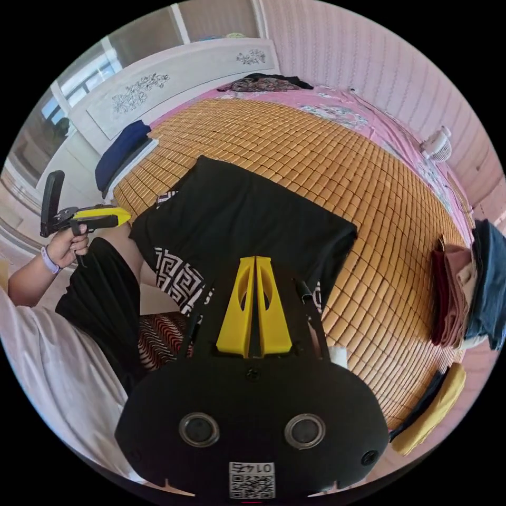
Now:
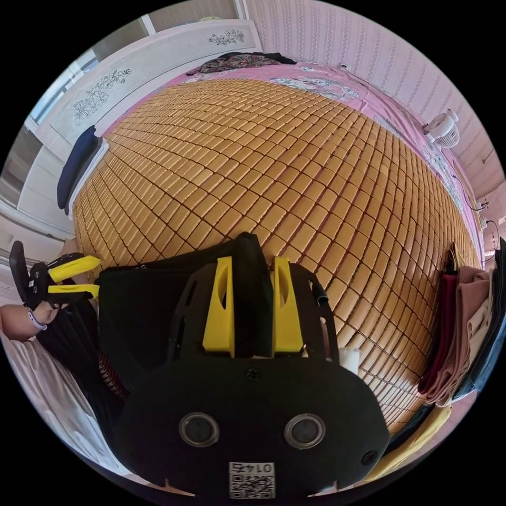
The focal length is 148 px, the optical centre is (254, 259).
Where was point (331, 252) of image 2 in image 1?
[362, 230]
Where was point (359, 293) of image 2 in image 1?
[380, 255]
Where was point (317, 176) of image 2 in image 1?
[348, 187]
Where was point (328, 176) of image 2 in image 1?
[354, 187]
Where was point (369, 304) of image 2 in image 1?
[386, 262]
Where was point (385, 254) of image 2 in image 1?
[392, 235]
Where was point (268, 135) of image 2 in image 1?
[314, 157]
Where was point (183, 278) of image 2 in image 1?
[276, 239]
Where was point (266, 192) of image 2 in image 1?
[321, 194]
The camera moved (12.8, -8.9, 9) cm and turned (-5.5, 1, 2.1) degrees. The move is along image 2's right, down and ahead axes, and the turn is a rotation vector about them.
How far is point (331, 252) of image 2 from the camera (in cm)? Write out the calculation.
Same point in image 1: (362, 230)
Lens distortion: too large to triangulate
Depth ≈ 18.0 cm
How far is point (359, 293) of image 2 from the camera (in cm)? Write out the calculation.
Same point in image 1: (380, 255)
Lens distortion: too large to triangulate
Depth ≈ 16.5 cm
